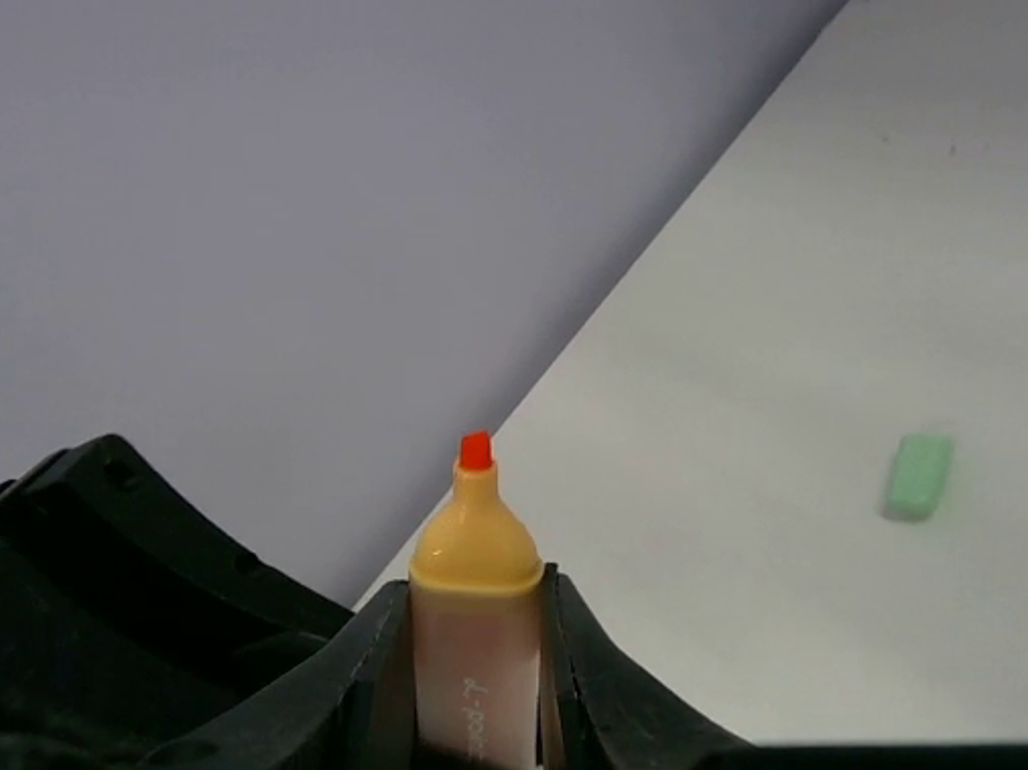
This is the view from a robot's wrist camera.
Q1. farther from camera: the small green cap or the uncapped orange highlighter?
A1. The small green cap.

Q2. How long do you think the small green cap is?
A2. ~4.7 centimetres.

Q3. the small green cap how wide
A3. ~3.0 centimetres.

